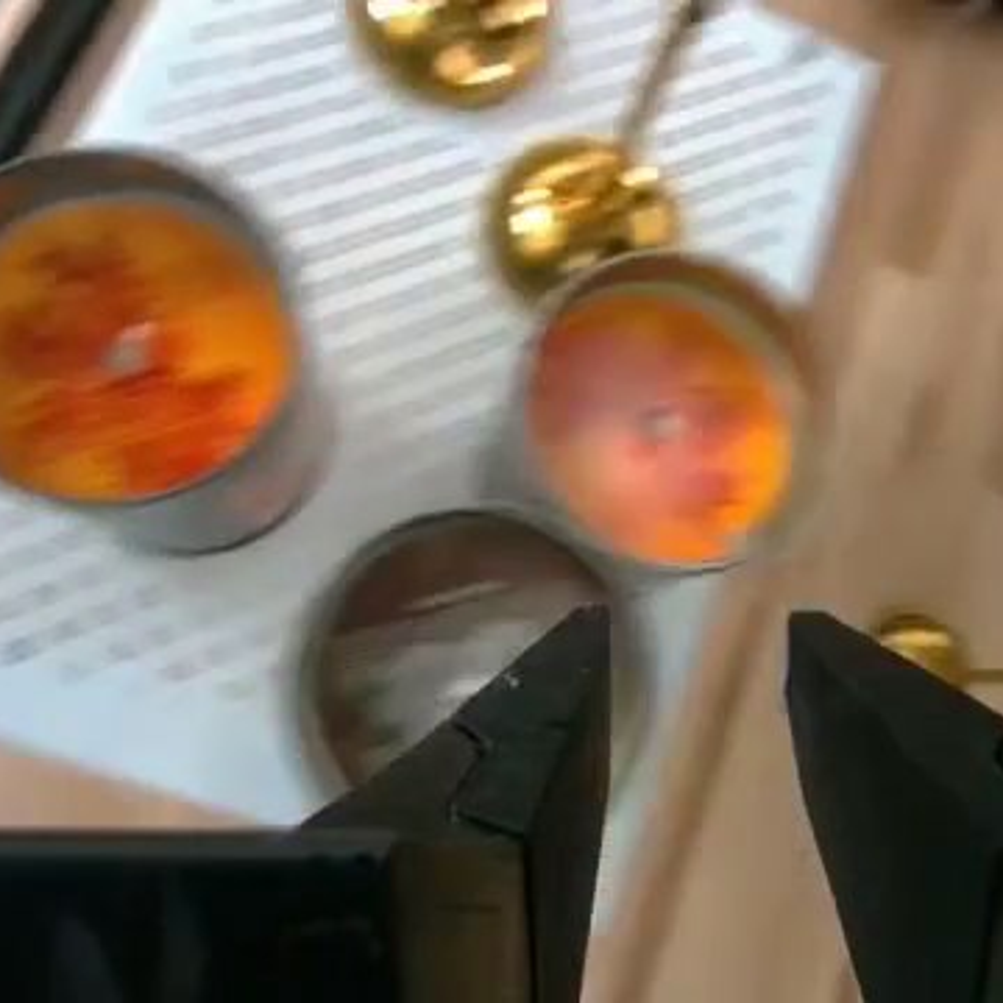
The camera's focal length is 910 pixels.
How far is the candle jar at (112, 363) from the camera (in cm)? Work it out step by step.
Actual span: about 7.4 cm
Endpoints: (49, 500), (199, 176)
Span in pixels = sqrt((199 - 49)^2 + (500 - 176)^2) = 357 px
Distance from the camera = focal length * actual span / span in pixels = 910 * 7.4 / 357 = 18.9 cm
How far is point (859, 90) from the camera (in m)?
0.33
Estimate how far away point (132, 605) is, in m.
0.25
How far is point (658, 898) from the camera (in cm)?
41.7
